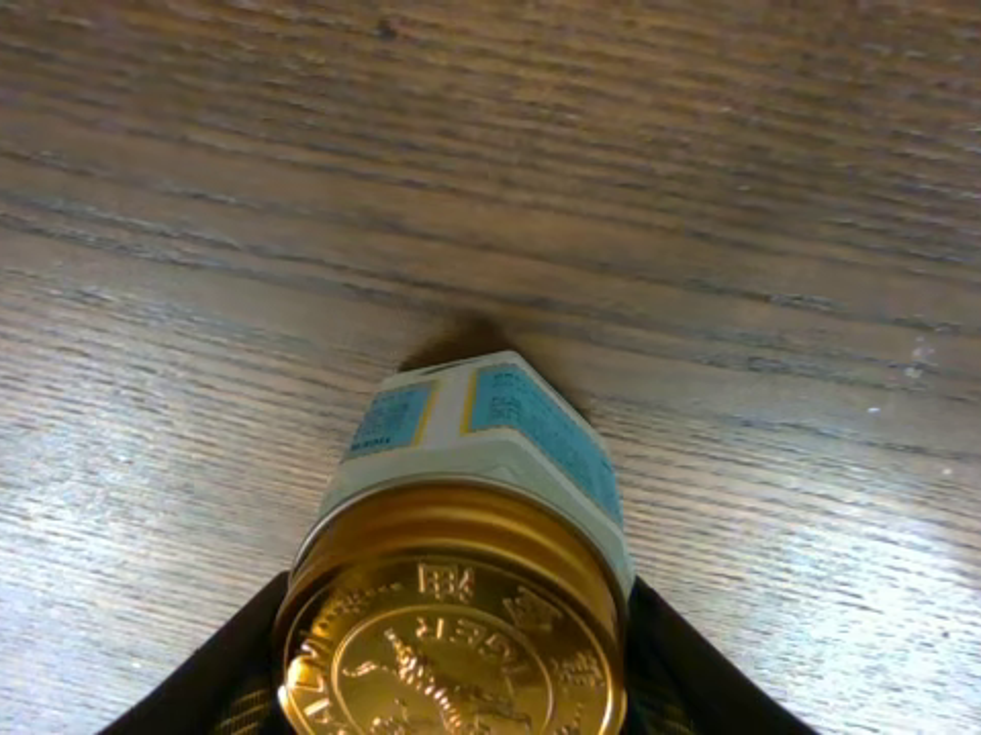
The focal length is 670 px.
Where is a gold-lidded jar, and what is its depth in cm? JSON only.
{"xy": [448, 629], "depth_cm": 6.8}
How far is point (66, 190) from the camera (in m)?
0.109
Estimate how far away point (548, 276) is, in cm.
10.7
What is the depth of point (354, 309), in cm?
11.2
